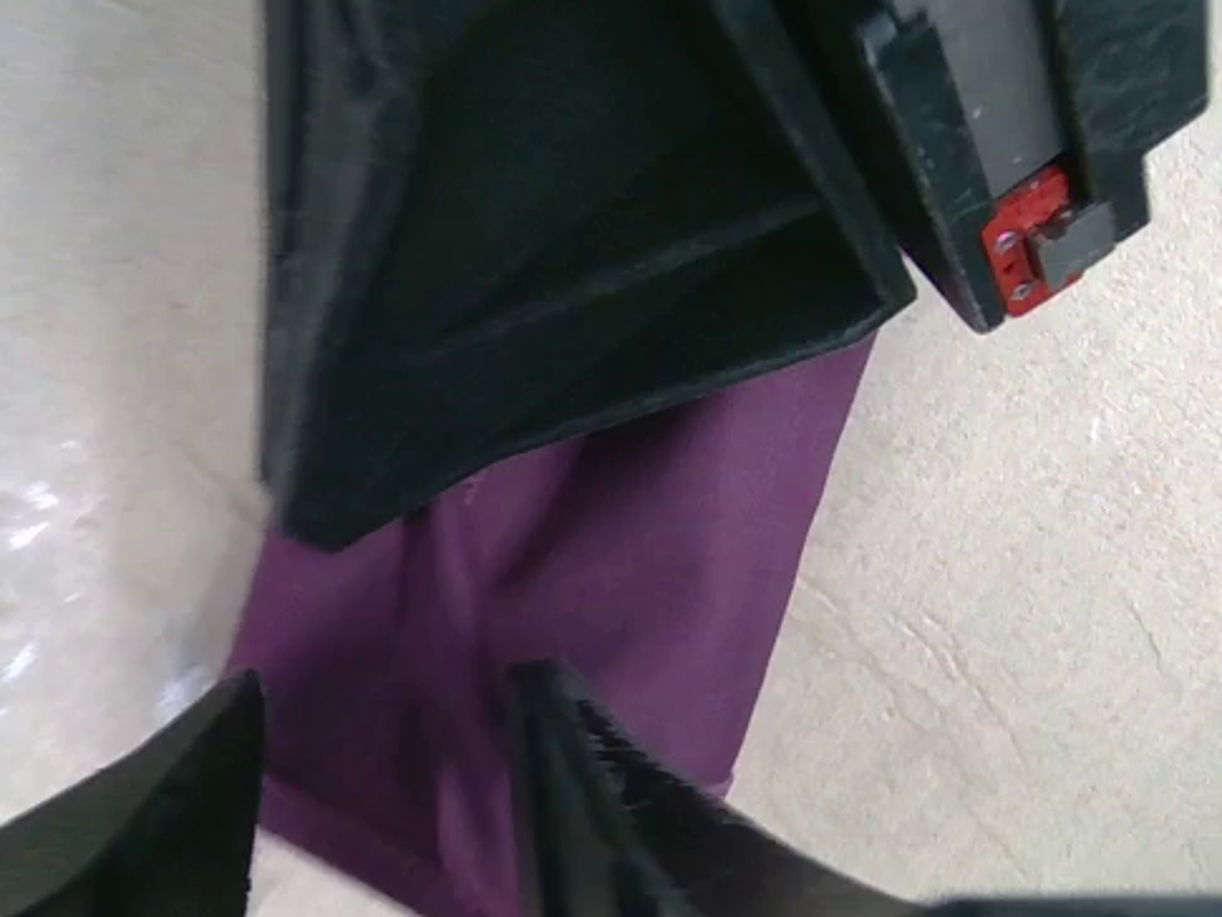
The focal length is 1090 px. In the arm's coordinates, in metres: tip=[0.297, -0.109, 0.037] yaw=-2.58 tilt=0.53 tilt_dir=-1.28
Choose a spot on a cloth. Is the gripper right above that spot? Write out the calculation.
Cloth: pixel (560, 580)
Spot straight below the gripper: (394, 646)
Gap right in the picture ≈ 0.027 m
Gap up in the picture ≈ 0.007 m
Picture right, in the arm's axes = (cos(yaw), sin(yaw)) = (cos(-2.58), sin(-2.58)) = (-0.846, -0.533)
Picture up, in the arm's axes = (-sin(yaw), cos(yaw)) = (0.533, -0.846)
Move = gap right × picture right + gap up × picture up = 0.027 × (-0.846, -0.533) + 0.007 × (0.533, -0.846) = (-0.019, -0.020) m
New position = tip + move = (0.297, -0.109) + (-0.019, -0.020) = (0.278, -0.129) m
Distance to move = √((-0.019)² + (-0.020)²) = 0.028 m
Lined up (within 0.02 m)? 0.028 ≥ 0.02, so no
